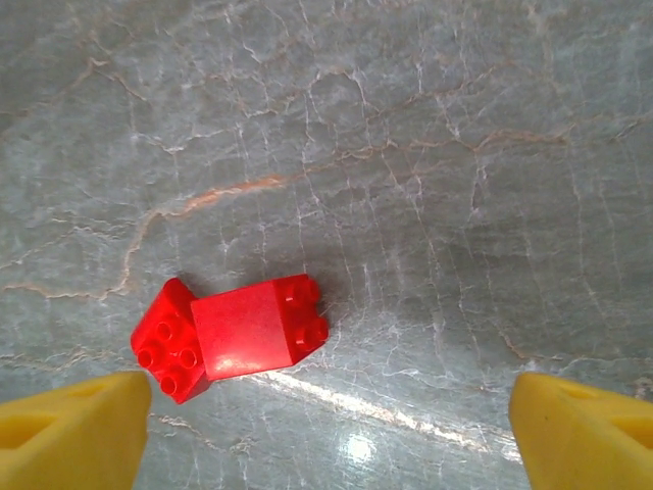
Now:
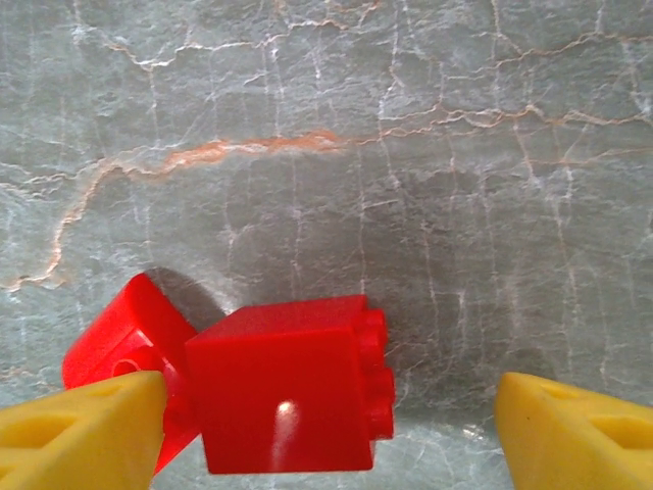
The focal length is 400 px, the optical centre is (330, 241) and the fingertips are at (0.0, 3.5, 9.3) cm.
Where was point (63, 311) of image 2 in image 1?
[131, 309]
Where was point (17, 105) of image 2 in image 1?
[103, 184]
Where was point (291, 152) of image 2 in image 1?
[255, 190]
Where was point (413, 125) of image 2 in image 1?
[323, 163]
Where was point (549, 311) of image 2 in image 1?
[420, 270]
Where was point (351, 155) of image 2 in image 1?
[289, 187]
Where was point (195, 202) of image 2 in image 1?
[203, 229]
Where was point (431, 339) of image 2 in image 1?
[350, 298]
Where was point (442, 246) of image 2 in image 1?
[349, 236]
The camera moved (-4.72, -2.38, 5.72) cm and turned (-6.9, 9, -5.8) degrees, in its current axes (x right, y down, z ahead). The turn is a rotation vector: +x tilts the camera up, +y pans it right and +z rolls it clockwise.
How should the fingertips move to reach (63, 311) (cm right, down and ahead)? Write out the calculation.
Same point in image 1: (131, 309)
Lens distortion: small
With the camera's turn undone = (131, 309) rotated by (6.9, -9, 5.8) degrees = (44, 239)
Shift in y = 239 - 311 = -72 px
Pixels from centre = 239 - 241 = -2 px
Depth = (focal length × move down - pixels from centre × move ahead) / shift = (400 × (-2.38) - (-2) × 5.72) / (-72) = (-952 - (-11.44)) / (-72) = -940.56 / (-72) = 13.1 cm
Right of the camera = (x - centre x) × depth / focal length = (63 - 330) × 13.1 / 400 = -8.7 cm
Down from the camera = (y - centre y) × depth / focal length = (311 - 241) × 13.1 / 400 = 2.3 cm
From the fingertips = (right, down, depth) - fingertips = (-8.7, 2.3, 13.1) - (0.0, 3.5, 9.3) = (-8.7, -1.2, 3.8) cm
Between the fingers? no
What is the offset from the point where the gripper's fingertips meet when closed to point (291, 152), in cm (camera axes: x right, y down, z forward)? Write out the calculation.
Same point in image 1: (255, 190)
Lens distortion: small
With the camera's turn undone = (255, 190) rotated by (6.9, -9, 5.8) degrees = (193, 125)
Shift in x = 193 - 291 = -98 px
Pixels from centre = 193 - 330 = -137 px
Depth = (focal length × move right - pixels from centre × move ahead) / shift = (400 × (-4.72) - (-137) × 5.72) / (-98) = (-1888 - (-783.64)) / (-98) = -1104.36 / (-98) = 11.3 cm
Right of the camera = (x - centre x) × depth / focal length = (291 - 330) × 11.3 / 400 = -1.1 cm
Down from the camera = (y - centre y) × depth / focal length = (152 - 241) × 11.3 / 400 = -2.5 cm
From the fingertips = (right, down, depth) - fingertips = (-1.1, -2.5, 11.3) - (0.0, 3.5, 9.3) = (-1.1, -6.0, 2.0) cm
Between the fingers? no
